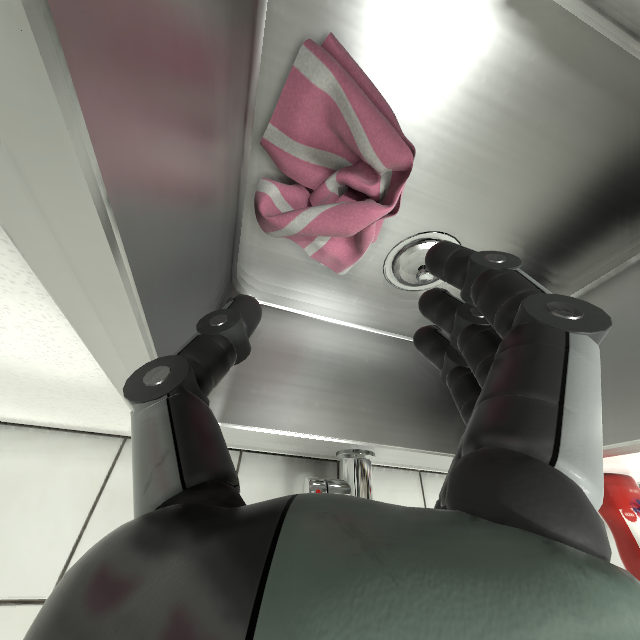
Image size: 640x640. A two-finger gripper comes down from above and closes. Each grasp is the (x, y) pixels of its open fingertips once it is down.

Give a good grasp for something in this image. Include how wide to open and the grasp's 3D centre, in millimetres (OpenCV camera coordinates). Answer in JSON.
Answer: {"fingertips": [[309, 244], [342, 166]], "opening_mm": 79, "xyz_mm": [3, -98, 234]}

